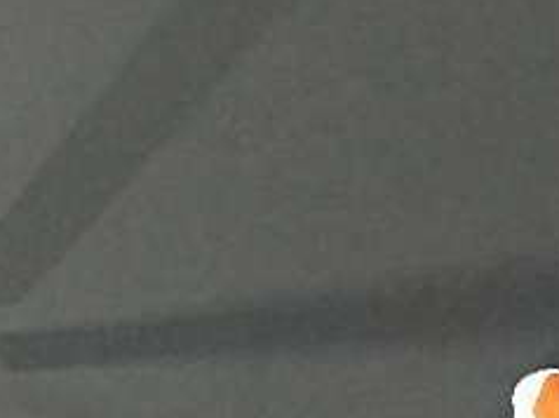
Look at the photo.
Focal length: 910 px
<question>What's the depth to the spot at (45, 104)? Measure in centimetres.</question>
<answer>That's 9.4 cm.</answer>
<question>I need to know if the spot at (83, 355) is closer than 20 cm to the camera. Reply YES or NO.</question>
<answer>YES</answer>
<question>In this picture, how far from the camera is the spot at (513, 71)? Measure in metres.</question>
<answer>Around 0.101 m.</answer>
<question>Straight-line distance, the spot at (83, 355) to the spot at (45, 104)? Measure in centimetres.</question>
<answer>Around 4.1 cm.</answer>
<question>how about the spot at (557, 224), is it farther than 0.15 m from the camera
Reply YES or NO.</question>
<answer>NO</answer>
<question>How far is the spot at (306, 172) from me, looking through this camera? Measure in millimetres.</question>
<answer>That's 105 mm.</answer>
